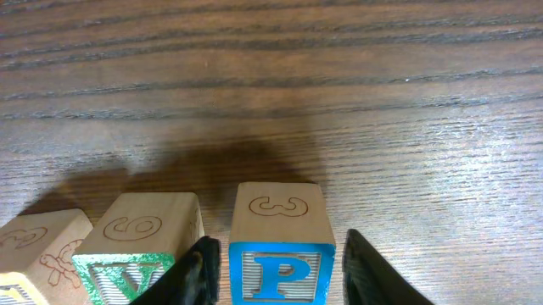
1. Distance from camera to the spot at (321, 21): does it exceed 130 mm? Write 1 for yes and 0 for no.
0
2. Is the spot at (442, 182) less than 130 mm from the camera? Write 1 for yes and 0 for no.
1
3. depth from camera for the spot at (232, 268)
Use mm. A rough figure will do.
79
